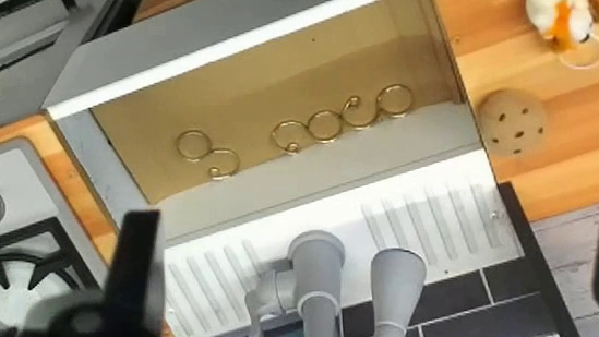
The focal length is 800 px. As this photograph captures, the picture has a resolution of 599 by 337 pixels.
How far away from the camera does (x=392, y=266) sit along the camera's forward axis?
0.58 m

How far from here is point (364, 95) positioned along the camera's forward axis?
30.45 inches

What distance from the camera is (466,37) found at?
0.62m

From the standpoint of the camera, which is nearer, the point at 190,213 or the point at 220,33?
the point at 220,33

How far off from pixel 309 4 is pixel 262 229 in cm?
20.9

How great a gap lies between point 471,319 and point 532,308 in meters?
0.05

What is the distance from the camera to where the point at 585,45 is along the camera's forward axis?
0.61 meters

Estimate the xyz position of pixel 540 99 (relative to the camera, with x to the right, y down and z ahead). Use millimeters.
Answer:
(188, -54, 638)

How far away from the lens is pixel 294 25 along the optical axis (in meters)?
0.64

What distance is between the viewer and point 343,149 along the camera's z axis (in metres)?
0.77

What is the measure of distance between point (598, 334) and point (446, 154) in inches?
7.28

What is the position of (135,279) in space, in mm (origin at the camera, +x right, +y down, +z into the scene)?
(-26, 18, 125)

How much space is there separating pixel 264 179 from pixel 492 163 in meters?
0.22

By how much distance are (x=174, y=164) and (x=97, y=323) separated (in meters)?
0.69

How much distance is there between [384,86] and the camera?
2.526 ft

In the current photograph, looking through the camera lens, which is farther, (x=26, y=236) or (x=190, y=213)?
(x=190, y=213)

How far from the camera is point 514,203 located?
678 mm

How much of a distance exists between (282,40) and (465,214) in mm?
224

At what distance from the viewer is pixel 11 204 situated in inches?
26.96

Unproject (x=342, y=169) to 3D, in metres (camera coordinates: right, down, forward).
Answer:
(0.038, 0.001, 0.742)
